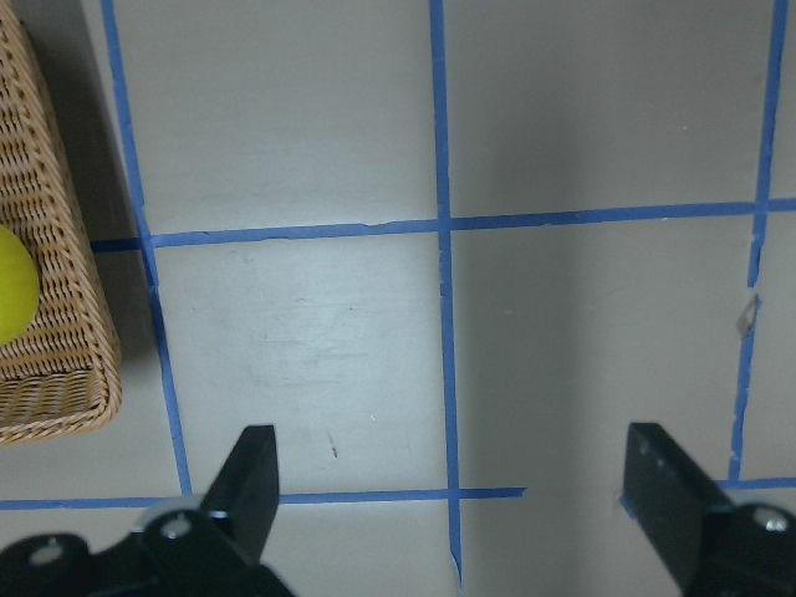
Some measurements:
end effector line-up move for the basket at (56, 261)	Left by 0.29 metres / up by 0.00 metres.
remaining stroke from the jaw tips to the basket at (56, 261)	0.29 metres.
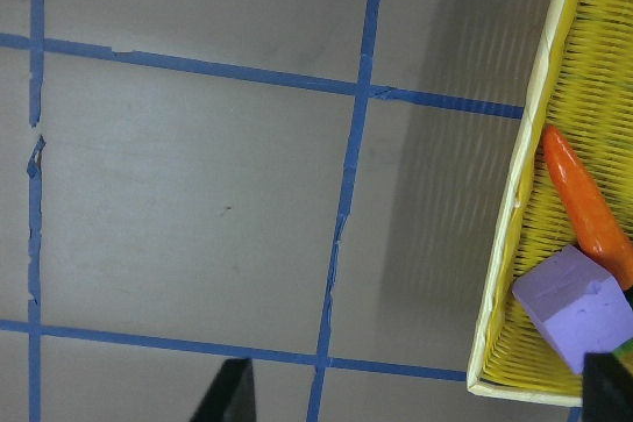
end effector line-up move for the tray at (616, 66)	Right by 0.17 metres / up by 0.11 metres.
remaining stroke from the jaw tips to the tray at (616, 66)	0.26 metres.
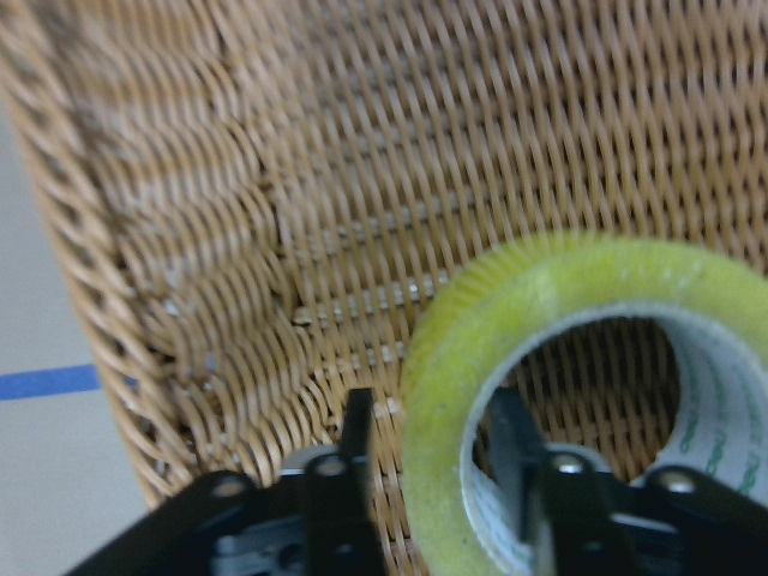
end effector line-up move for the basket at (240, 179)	Left by 0.06 metres / up by 0.07 metres.
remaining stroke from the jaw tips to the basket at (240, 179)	0.04 metres.
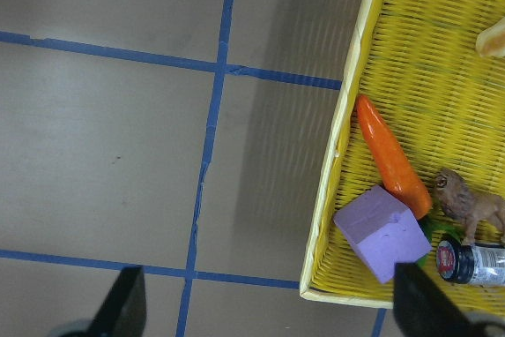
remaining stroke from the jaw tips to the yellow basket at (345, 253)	0.28 metres.
